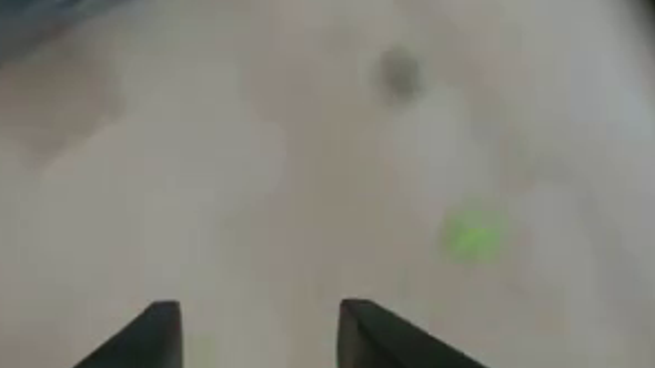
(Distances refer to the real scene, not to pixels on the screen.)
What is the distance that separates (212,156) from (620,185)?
0.773ft

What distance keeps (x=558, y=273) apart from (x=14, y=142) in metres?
0.265

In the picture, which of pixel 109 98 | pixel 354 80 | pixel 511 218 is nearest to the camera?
pixel 109 98

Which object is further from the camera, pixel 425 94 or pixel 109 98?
pixel 425 94

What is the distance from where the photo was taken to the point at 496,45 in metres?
0.382

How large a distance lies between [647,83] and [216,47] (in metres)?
0.264

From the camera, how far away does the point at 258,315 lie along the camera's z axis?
283mm

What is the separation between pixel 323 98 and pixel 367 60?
0.032 metres

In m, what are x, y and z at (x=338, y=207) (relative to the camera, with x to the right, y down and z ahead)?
(0.003, 0.010, 0.312)

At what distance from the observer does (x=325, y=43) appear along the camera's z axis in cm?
32.4

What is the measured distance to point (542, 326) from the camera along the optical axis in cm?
36.4

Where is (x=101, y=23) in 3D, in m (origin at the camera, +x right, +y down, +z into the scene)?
(-0.086, -0.062, 0.266)

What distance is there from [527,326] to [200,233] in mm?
171

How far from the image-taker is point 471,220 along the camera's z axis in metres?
0.352

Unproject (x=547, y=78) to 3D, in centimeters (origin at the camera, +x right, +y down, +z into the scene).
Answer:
(10.9, -5.4, 39.8)

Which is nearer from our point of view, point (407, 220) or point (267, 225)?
point (267, 225)

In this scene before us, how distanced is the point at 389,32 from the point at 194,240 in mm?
141

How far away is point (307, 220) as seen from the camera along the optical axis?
30.3 cm

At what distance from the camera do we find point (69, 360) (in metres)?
0.238

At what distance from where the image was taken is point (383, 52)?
1.120 feet

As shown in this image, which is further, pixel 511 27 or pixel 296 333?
pixel 511 27

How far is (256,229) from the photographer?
289 millimetres

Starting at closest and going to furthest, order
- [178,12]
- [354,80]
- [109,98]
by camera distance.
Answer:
[109,98] < [178,12] < [354,80]
